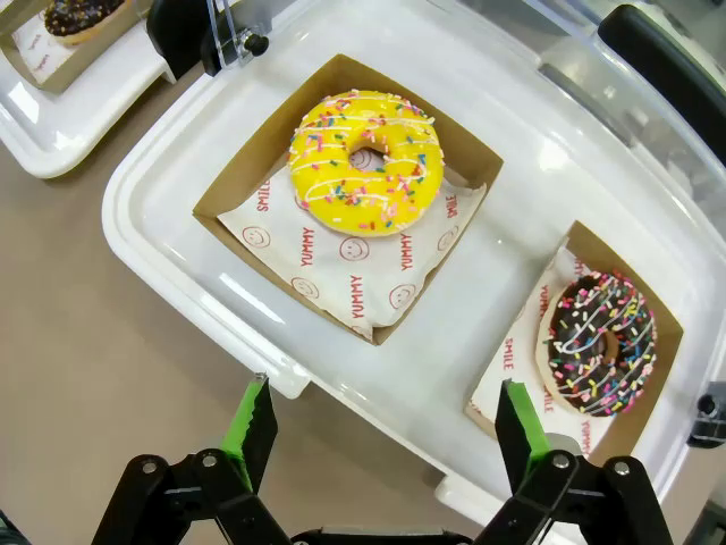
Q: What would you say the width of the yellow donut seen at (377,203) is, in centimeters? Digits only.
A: 9.0
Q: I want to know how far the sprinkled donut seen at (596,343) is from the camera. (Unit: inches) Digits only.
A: 8.7
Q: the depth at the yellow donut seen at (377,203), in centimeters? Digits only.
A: 22.2
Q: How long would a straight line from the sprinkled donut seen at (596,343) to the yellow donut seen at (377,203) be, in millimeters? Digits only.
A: 155
